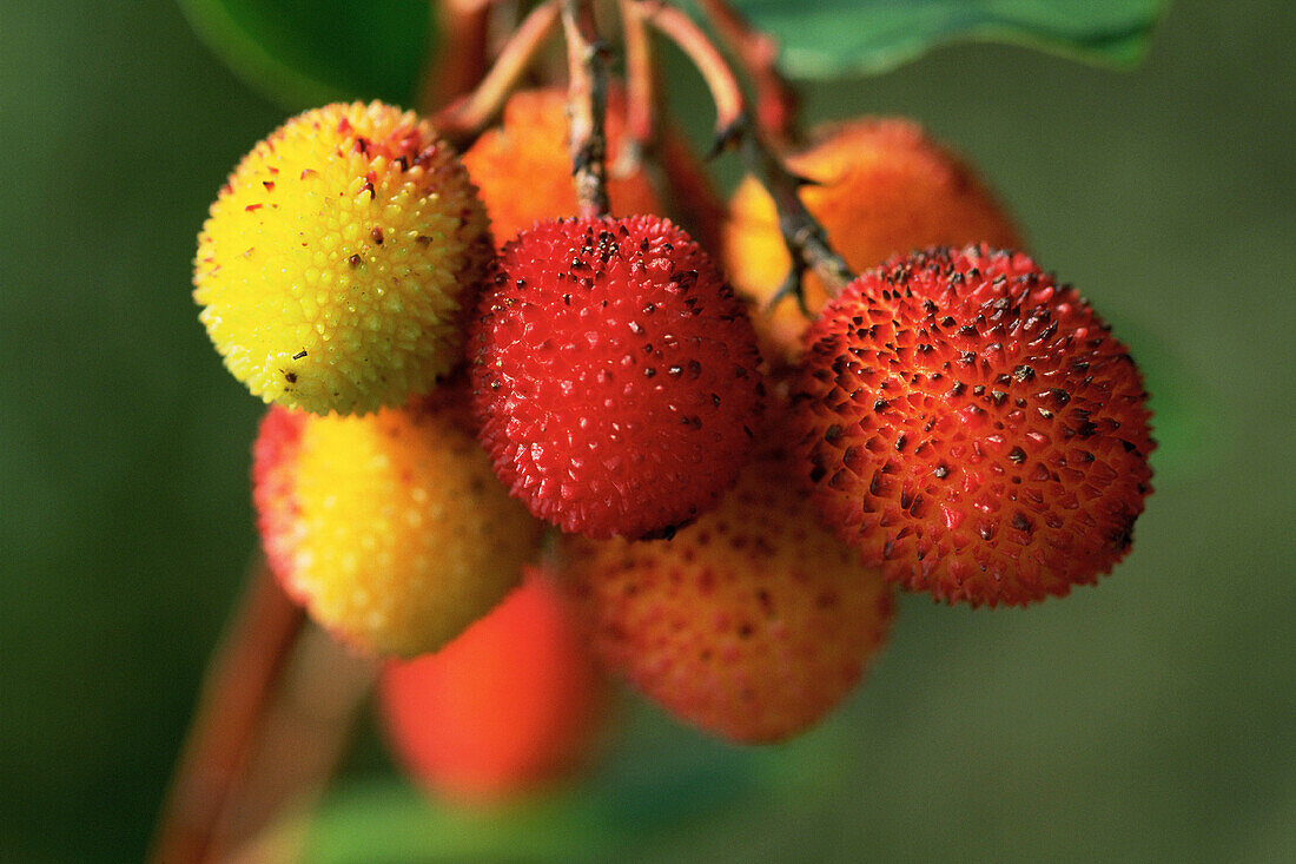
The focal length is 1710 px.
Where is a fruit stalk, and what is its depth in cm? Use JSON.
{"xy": [795, 226], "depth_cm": 10.2}
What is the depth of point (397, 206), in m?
0.094
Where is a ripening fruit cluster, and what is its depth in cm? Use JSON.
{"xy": [648, 422], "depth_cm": 9.0}
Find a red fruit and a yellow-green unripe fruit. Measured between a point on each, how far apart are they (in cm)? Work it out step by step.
Red fruit: pixel (974, 428), depth ≈ 9.0 cm
Yellow-green unripe fruit: pixel (344, 261), depth ≈ 9.2 cm
Gap across the image ≈ 3.5 cm
Depth gap = 9.2 - 9.0 = 0.2 cm
Straight-line distance = sqrt(gap across the image^2 + depth gap^2) = sqrt(3.5^2 + 0.2^2) = 3.5 cm
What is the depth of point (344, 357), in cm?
9.2
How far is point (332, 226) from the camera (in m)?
0.093
